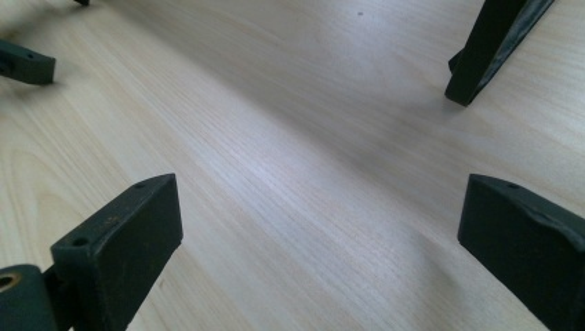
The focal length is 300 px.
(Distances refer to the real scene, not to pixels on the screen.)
From pixel (167,149) to pixel (251,68) it is 71 millimetres.
The real-world distance between pixel (55,213) and pixel (422,308) is approximately 173 millimetres.
Pixel (393,233) has a depth from the camera of 124 millimetres.
The distance between the lens and pixel (167,149) is 161 millimetres.
Between pixel (393,233) and pixel (42,213), the distance is 170 millimetres.
Relative to the camera, pixel (42,213) sits at a depth of 150 millimetres.
From the look of it, pixel (422,308) is 109 millimetres from the camera.
Looking through the camera, pixel (251,68) is about 185 millimetres away.
